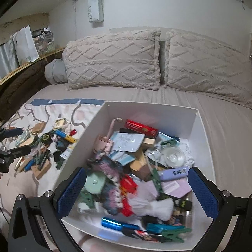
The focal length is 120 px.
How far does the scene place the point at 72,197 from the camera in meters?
0.07

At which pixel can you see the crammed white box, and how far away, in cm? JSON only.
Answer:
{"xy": [204, 139], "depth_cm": 20.3}

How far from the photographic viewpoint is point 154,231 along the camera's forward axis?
0.14m

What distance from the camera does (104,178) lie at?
0.21 metres

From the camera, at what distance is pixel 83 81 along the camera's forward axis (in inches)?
28.85

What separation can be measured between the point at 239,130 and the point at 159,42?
64.5 cm

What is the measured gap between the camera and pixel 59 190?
6.8 cm

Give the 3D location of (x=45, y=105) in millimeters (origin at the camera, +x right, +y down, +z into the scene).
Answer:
(-485, -132, 593)

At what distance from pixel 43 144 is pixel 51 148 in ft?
0.14

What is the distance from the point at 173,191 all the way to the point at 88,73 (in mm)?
767

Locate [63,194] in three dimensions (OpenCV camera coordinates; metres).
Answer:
(-0.045, 0.046, 0.065)

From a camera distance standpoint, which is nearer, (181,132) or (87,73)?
(181,132)

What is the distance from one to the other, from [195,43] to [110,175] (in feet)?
2.49

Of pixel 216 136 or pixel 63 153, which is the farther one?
pixel 216 136

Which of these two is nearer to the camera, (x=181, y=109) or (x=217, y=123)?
(x=181, y=109)

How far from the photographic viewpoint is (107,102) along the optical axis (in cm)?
33.6

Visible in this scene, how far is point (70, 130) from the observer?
416mm

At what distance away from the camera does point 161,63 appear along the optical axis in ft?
2.07
